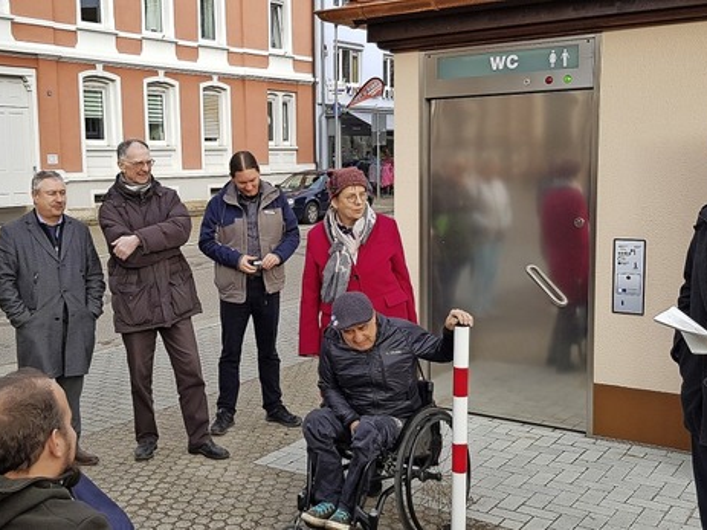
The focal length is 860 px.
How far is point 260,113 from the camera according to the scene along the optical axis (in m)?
28.9

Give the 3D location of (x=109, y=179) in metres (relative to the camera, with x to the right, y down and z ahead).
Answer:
(-6.70, -2.35, 23.87)

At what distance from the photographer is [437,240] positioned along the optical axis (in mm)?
6131

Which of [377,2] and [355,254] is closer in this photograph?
[355,254]

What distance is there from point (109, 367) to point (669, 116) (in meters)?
5.70

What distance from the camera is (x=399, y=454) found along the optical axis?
3864 millimetres

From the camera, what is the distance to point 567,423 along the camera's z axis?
18.8 ft

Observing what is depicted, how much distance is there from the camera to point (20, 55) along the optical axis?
847 inches

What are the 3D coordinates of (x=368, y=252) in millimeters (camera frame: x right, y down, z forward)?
(88, -70, 4930)

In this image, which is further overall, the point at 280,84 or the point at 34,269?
the point at 280,84

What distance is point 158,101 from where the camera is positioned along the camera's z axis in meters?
25.9

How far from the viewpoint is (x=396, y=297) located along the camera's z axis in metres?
4.93

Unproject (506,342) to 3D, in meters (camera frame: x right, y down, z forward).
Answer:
(1.06, 0.54, 5.91)

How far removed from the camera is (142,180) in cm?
542

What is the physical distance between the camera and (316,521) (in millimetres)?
3960

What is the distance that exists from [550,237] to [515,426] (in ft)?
4.42

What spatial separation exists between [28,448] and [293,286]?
11.1m

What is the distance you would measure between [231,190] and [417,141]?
1356 millimetres

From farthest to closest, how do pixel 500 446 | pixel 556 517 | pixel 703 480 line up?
pixel 500 446 > pixel 556 517 > pixel 703 480

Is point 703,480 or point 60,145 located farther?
point 60,145

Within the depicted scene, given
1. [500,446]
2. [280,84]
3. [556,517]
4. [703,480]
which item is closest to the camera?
[703,480]

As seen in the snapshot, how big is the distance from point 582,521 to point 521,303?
1.78 m

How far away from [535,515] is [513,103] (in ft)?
8.74
